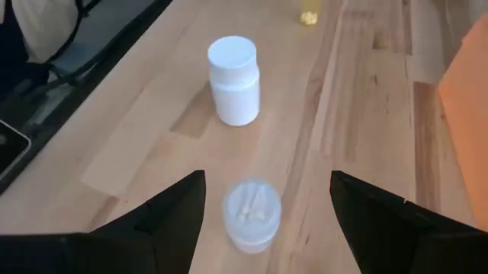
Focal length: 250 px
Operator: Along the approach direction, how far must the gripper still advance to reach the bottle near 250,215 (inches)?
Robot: 0.3 in more.
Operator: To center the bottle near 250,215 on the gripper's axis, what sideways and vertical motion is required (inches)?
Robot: It's 0.4 in to the left and 1.0 in down in the gripper's frame.
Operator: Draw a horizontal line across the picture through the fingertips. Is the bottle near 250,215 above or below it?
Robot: In the picture, the bottle near 250,215 is below the fingertips.
